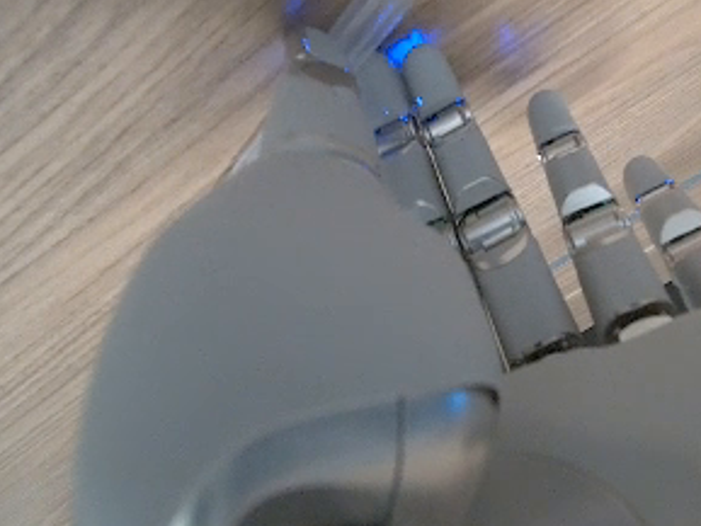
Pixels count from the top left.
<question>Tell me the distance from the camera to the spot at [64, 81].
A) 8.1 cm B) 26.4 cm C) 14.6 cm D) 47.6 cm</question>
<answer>C</answer>
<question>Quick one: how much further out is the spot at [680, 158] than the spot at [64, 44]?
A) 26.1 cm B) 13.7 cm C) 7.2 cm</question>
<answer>B</answer>
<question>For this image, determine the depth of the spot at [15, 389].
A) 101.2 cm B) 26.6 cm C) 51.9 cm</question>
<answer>B</answer>
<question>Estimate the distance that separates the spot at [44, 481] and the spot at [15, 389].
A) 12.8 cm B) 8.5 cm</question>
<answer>A</answer>
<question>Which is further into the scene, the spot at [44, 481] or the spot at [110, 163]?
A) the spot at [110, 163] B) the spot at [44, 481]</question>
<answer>B</answer>
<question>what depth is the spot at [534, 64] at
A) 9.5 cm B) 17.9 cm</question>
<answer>B</answer>
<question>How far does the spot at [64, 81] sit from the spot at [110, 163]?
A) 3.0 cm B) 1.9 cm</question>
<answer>A</answer>
